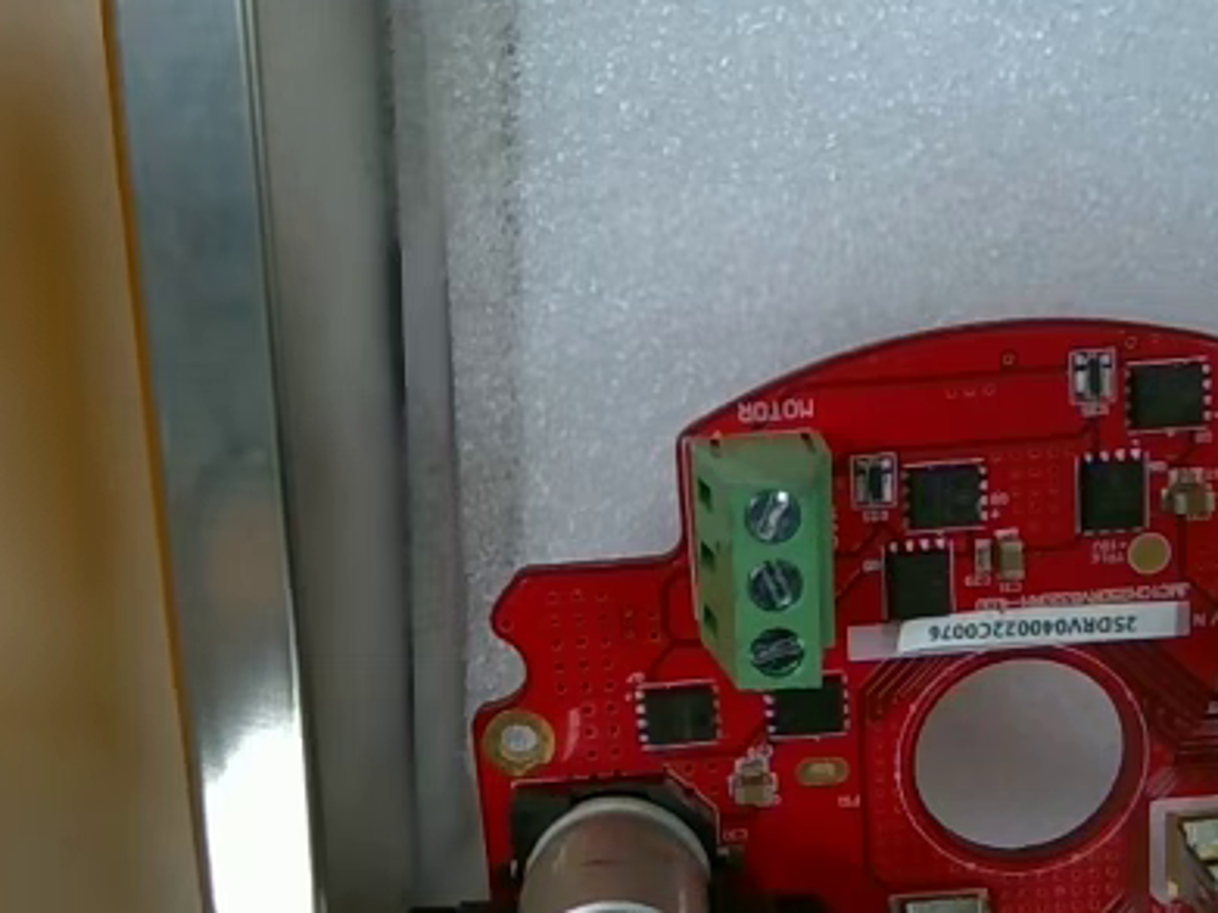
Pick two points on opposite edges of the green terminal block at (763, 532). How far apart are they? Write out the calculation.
Actual size ~ 2.2 cm
Edges: (763, 434), (763, 690)
Size in the image = 690 - 434 = 256 px
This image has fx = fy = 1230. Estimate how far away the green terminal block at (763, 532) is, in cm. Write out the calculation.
Distance = focal length * actual size / size in the image = 1230 * 2.2 / 256 = 10.6 cm
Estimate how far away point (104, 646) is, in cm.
14.3
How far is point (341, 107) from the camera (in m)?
0.107
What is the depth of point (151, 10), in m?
0.094
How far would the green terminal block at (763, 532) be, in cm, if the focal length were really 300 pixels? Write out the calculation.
Distance = focal length * actual size / size in the image = 300 * 2.2 / 256 = 2.6 cm
